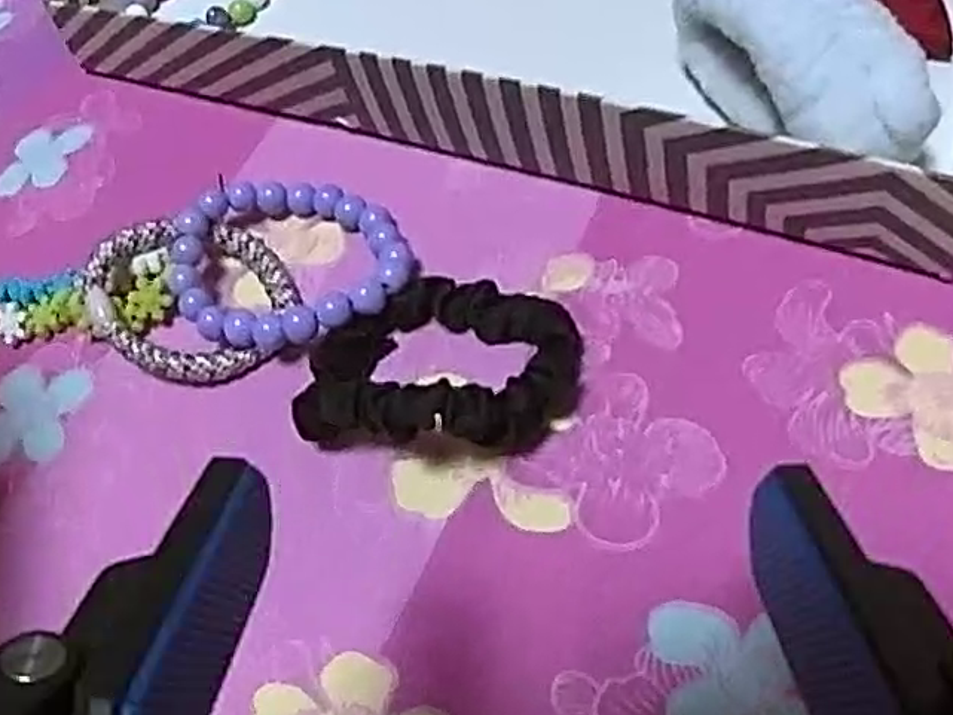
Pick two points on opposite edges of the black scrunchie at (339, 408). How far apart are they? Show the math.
Real size ~ 6.8 cm
Edge pixels: (309, 361), (580, 370)
Size in pixels = sqrt((580 - 309)**2 + (370 - 361)**2) = 271 px
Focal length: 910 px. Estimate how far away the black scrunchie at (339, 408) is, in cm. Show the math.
Distance from the camera = focal length * real size / size in pixels = 910 * 6.8 / 271 = 22.8 cm
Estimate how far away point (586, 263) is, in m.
0.242
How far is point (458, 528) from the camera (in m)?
0.201
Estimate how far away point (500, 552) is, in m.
0.195
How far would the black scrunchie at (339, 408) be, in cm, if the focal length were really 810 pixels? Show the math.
Distance from the camera = focal length * real size / size in pixels = 810 * 6.8 / 271 = 20.3 cm
